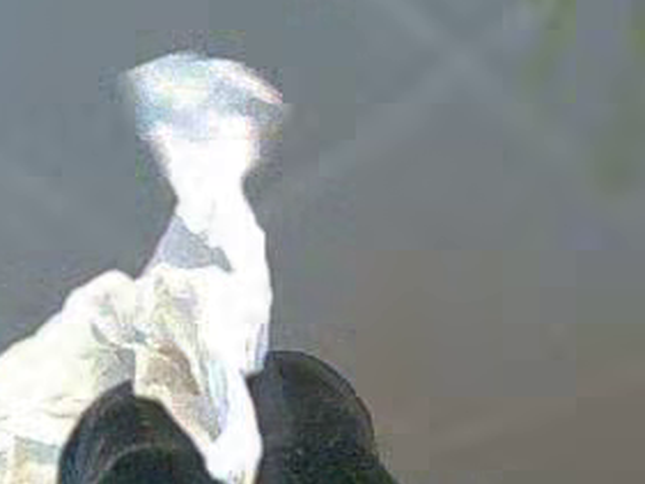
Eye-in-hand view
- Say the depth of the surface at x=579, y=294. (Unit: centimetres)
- approximately 26.5 centimetres
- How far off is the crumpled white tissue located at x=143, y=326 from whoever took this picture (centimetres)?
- approximately 9.2 centimetres
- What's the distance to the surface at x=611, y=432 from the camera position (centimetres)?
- approximately 30.6 centimetres
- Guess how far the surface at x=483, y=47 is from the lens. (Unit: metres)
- approximately 0.221 metres
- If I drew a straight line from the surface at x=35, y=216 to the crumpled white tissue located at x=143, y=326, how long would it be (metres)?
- approximately 0.201 metres
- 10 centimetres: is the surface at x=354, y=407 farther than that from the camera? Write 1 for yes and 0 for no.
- 0
